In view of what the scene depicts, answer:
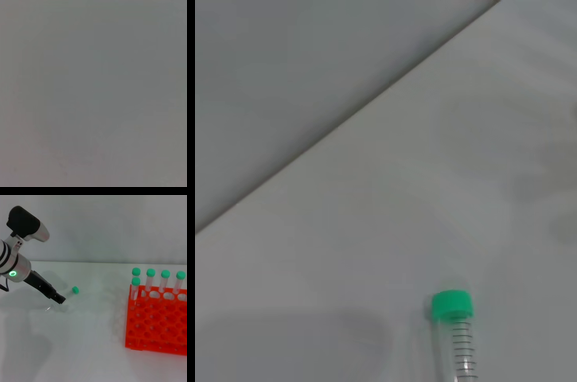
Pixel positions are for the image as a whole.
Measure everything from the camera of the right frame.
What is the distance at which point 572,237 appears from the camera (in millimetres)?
283

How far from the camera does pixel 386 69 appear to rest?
34.3 cm

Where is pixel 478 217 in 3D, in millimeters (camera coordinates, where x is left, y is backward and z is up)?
(-56, -291, -16)

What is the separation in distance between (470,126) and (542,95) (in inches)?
2.28

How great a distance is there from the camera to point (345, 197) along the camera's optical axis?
30.0cm

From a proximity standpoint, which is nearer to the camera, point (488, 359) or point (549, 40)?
point (488, 359)

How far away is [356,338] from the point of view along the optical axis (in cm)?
25.5

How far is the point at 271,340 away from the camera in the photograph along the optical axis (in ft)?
0.84

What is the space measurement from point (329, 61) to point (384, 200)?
0.09m

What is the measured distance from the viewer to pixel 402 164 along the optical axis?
1.022ft

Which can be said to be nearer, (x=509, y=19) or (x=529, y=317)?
(x=529, y=317)

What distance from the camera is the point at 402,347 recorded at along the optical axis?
0.25 meters

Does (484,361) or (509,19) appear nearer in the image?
(484,361)

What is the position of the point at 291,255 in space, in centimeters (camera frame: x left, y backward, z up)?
(5.5, -28.0, -3.7)

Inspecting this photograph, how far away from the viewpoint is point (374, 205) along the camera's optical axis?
0.973 feet

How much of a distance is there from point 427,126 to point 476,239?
0.290ft

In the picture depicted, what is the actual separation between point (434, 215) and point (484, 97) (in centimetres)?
10.1
